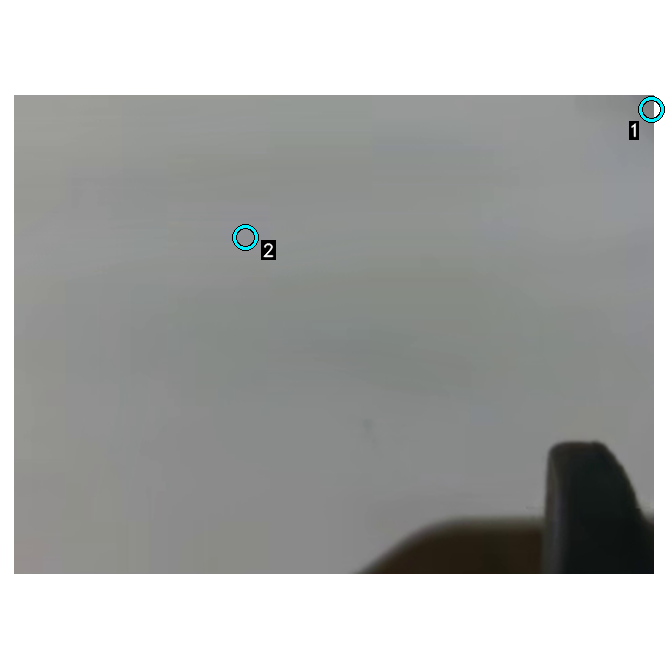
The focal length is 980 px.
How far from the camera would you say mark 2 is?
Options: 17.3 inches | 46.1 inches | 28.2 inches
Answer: 17.3 inches
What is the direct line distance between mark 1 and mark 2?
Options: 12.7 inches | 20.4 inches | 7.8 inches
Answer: 7.8 inches
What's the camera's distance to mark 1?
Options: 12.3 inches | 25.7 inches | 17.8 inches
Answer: 17.8 inches
